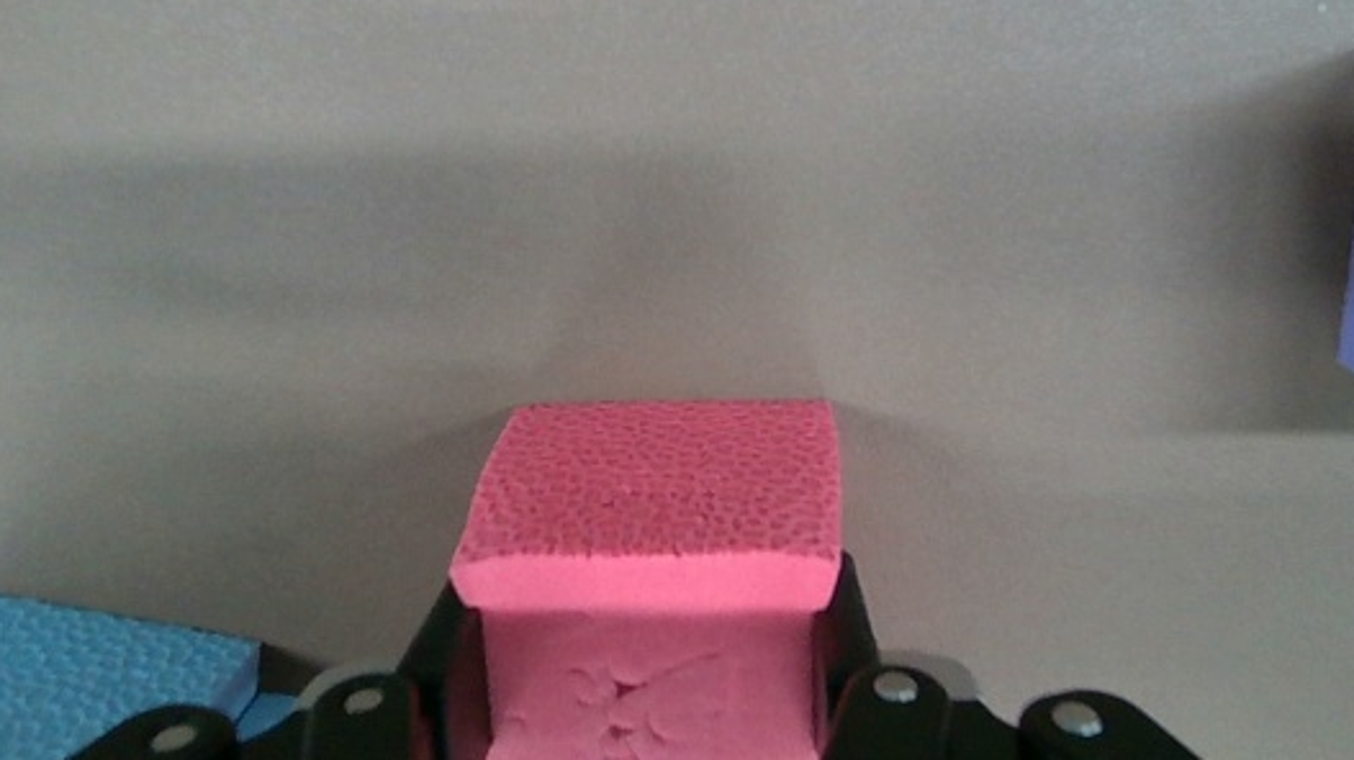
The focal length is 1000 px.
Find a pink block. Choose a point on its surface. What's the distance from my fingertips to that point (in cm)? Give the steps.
Where the fingertips would meet: at (654, 602), depth ≈ 16.4 cm
Pink block: at (625, 507), depth ≈ 14.9 cm
Ahead = object depth - fingertip depth = 14.9 - 16.4 = -1.5 cm
Right of the fingertips ≈ -0.3 cm
Down from the fingertips ≈ -2.0 cm
Distance = √(ahead² + right² + down²) = √((-1.5)² + (-0.3)² + (-2.0)²) = 2.5 cm
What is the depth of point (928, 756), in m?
0.102
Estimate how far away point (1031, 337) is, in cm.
18.5
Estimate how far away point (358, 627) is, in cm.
20.4
